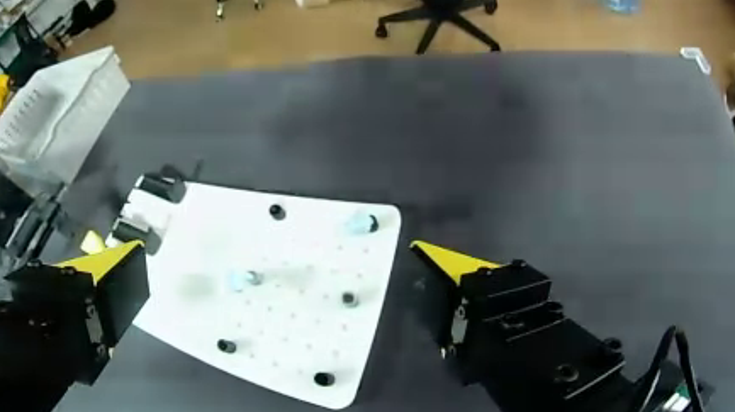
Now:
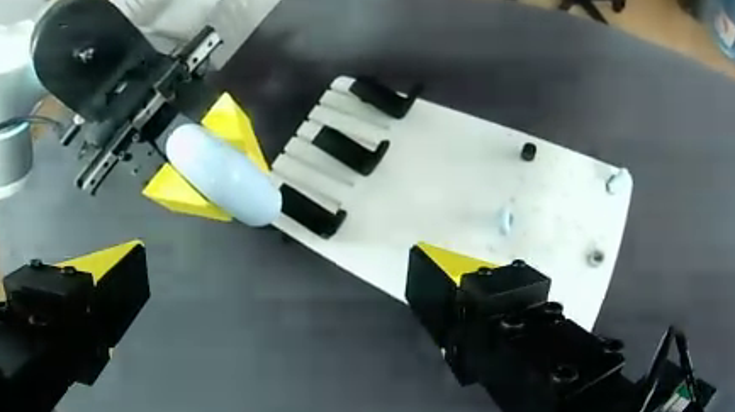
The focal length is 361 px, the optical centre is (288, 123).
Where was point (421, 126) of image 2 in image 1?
[192, 206]
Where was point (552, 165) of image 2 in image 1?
[302, 219]
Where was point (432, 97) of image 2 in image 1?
[205, 177]
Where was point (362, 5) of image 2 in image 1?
[167, 105]
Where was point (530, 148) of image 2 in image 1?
[276, 209]
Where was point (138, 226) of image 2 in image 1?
hidden
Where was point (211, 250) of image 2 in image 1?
hidden
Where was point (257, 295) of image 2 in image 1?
hidden
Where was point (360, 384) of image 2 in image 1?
out of view
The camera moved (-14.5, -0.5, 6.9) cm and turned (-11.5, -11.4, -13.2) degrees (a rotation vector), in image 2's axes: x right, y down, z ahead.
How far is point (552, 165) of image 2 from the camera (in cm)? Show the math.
Match in image 1: (302, 219)
Lens distortion: too large to triangulate
Depth ≈ 22.1 cm
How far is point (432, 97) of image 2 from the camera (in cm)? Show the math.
Match in image 1: (205, 177)
Lens distortion: too large to triangulate
Depth ≈ 31.2 cm
